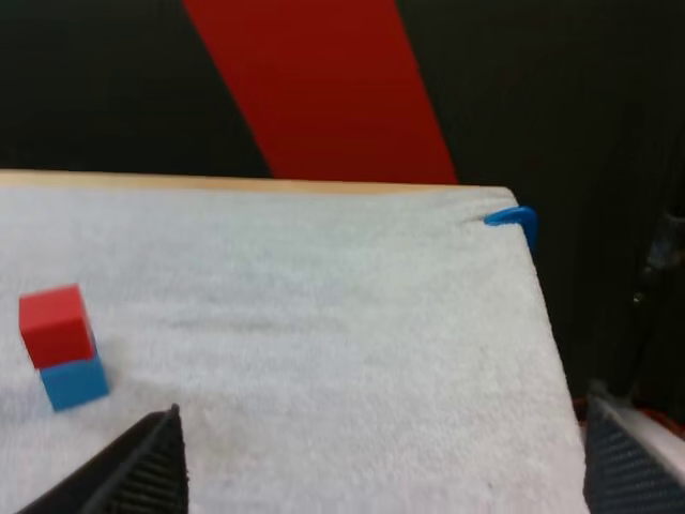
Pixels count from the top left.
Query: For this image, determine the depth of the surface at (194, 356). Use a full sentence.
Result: The surface at (194, 356) appears at a camera distance of 20.5 in.
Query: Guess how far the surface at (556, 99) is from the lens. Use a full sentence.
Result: The distance between the lens and the surface at (556, 99) is 39.1 in.
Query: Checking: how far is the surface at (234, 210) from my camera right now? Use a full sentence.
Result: From the lens, the surface at (234, 210) is about 27.7 in away.
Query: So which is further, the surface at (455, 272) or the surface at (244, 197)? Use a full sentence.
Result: For the surface at (455, 272) versus the surface at (244, 197), the deeper object is the surface at (244, 197).
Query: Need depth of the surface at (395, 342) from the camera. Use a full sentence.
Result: In this image, the depth of the surface at (395, 342) is roughly 21.2 in.
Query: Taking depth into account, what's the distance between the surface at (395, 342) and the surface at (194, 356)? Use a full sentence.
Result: The distance separating the surface at (395, 342) and the surface at (194, 356) is roughly 6.4 in.
